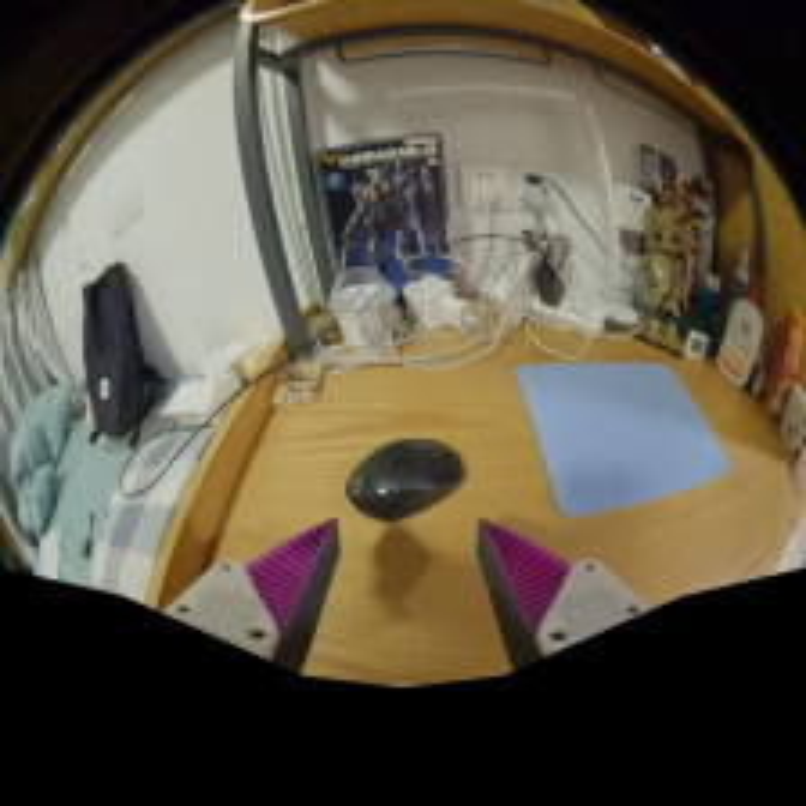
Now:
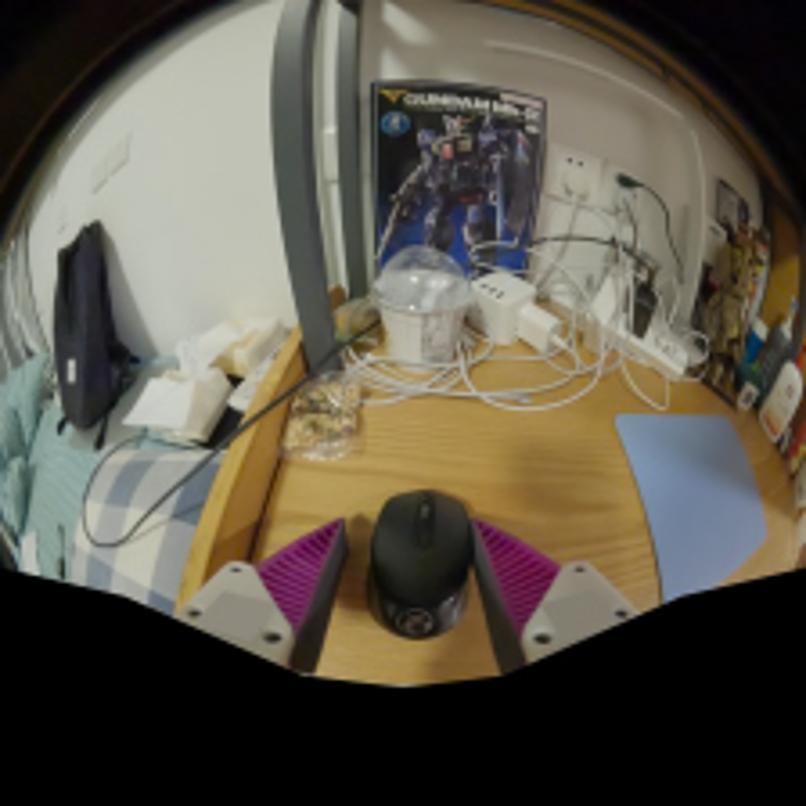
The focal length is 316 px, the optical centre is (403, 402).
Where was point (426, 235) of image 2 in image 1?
[369, 259]
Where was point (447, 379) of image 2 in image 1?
[381, 353]
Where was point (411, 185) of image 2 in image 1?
[353, 224]
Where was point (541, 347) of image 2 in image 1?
[458, 325]
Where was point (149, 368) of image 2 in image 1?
[176, 383]
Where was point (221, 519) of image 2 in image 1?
[227, 433]
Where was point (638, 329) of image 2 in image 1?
[552, 300]
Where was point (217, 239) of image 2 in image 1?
[226, 276]
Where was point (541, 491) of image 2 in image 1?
[438, 414]
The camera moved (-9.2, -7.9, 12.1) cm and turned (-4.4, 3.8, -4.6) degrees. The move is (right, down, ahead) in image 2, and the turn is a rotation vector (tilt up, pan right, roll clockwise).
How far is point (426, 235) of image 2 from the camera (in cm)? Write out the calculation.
Same point in image 1: (369, 259)
Lens distortion: too large to triangulate
Estimated depth ≈ 33.4 cm
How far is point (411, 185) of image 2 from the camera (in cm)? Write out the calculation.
Same point in image 1: (353, 224)
Lens distortion: too large to triangulate
Estimated depth ≈ 28.9 cm
